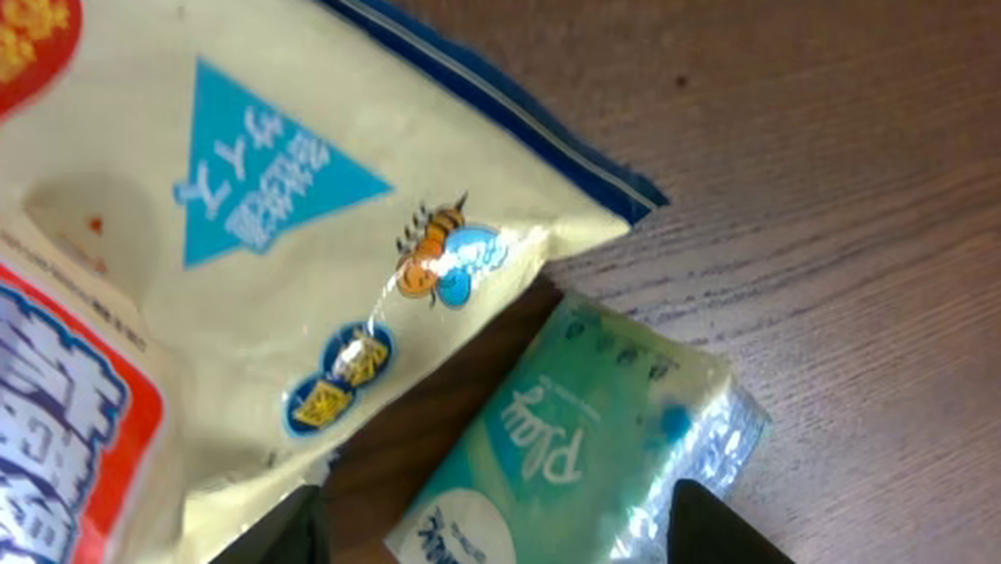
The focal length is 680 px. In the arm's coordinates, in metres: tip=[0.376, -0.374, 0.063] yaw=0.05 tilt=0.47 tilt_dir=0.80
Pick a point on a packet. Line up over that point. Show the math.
Packet: at (199, 206)
Going straight down, the gripper lands at: (397, 386)
Gap right in the picture ≈ -0.037 m
Gap up in the picture ≈ 0.044 m
Picture right, in the arm's axes = (cos(yaw), sin(yaw)) = (cos(0.05), sin(0.05)) = (0.999, 0.050)
Picture up, in the arm's axes = (-sin(yaw), cos(yaw)) = (-0.050, 0.999)
Move = gap right * picture right + gap up * picture up = -0.037 * (0.999, 0.050) + 0.044 * (-0.050, 0.999) = (-0.039, 0.042) m
Target = tip + move = (0.376, -0.374) + (-0.039, 0.042) = (0.337, -0.332) m
Distance to move = sqrt((-0.039)^2 + 0.042^2) = 0.057 m
Lined up before the move (within 0.02 m)? 0.057 >= 0.02, so no
